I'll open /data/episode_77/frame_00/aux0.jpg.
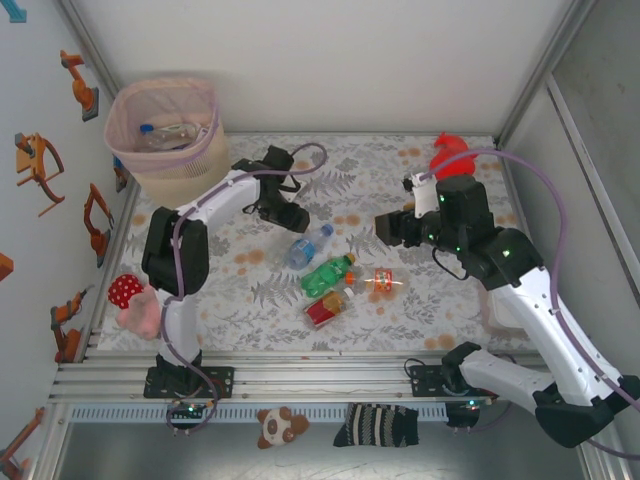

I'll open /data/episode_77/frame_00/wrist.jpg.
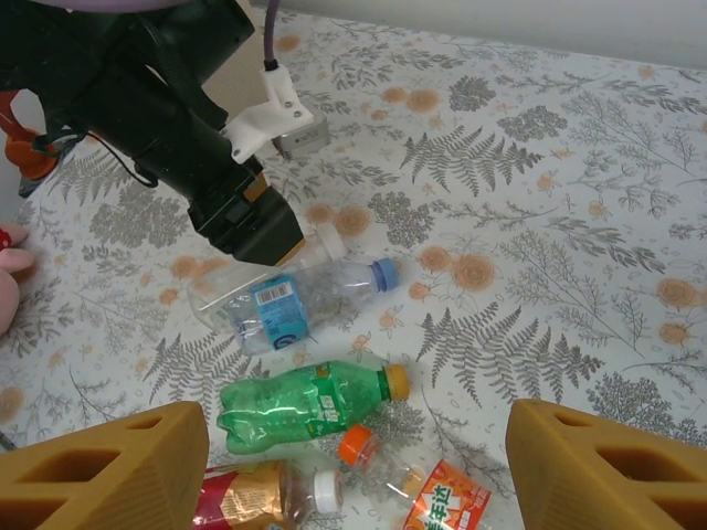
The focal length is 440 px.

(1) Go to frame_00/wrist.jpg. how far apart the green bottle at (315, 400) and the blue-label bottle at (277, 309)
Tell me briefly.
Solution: Roughly 8.5 centimeters.
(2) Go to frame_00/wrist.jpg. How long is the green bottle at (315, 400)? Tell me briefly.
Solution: About 15.8 centimeters.
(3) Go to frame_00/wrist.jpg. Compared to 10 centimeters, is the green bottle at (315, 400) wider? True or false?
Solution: false
